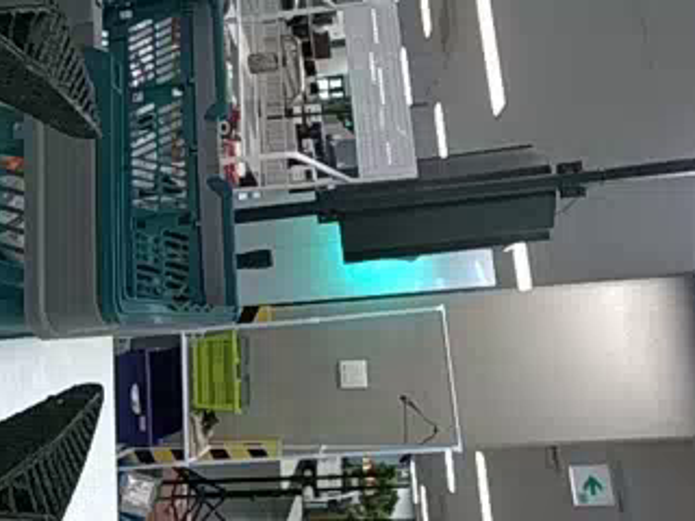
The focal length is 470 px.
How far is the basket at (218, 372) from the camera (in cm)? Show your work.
Actual size: about 31.6 cm
Edges: (215, 412), (220, 336)
Size in the image = sqrt((220 - 215)^2 + (412 - 336)^2) = 76 px
Distance = focal length * actual size / size in the image = 470 * 31.6 / 76 = 195.4 cm
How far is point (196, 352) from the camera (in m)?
2.03
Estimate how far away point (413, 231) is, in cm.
159.8
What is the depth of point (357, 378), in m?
2.21
